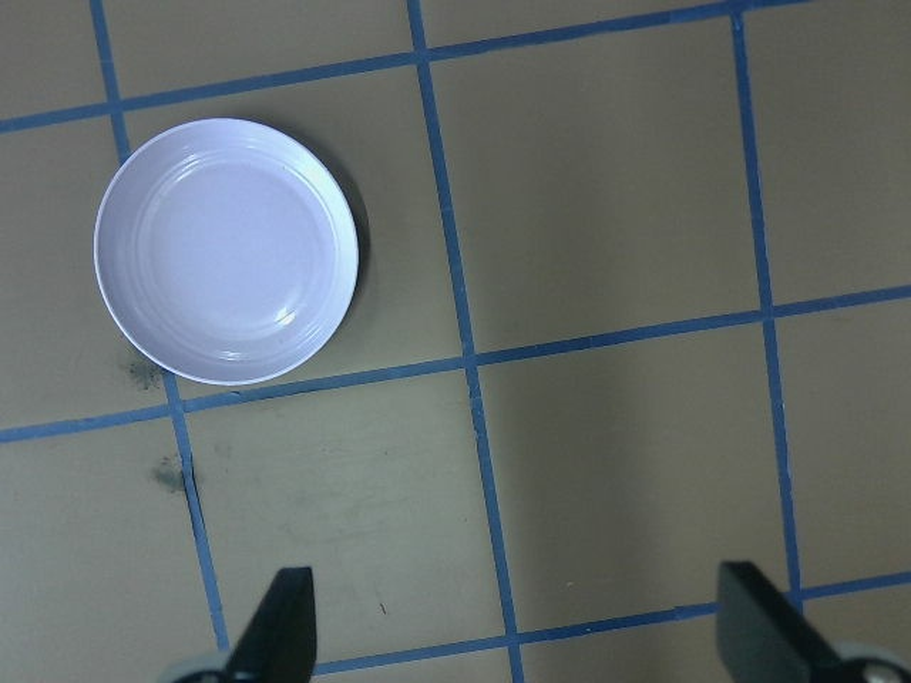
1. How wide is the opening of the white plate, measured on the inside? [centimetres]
around 18.7 cm
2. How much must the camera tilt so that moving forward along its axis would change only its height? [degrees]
around 6°
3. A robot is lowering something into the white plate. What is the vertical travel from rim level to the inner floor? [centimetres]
around 2.1 cm
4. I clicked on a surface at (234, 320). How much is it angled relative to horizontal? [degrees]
around 3°
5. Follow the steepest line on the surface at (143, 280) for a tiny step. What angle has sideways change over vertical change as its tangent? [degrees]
around 68°
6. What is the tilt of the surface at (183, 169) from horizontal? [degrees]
around 24°
